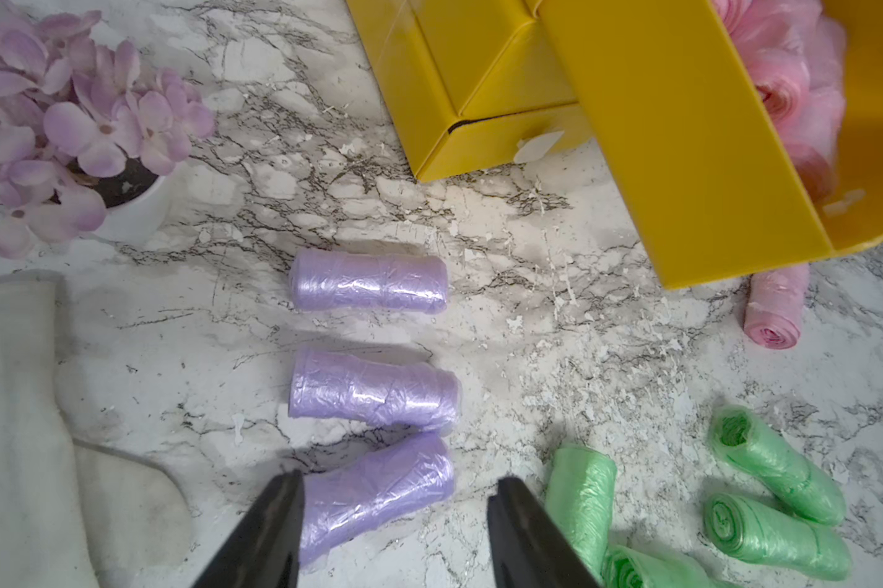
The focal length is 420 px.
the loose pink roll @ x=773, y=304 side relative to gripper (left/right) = right
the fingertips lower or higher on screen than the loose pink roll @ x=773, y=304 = lower
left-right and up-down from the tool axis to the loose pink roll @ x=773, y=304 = right by 340 mm, down by 116 mm
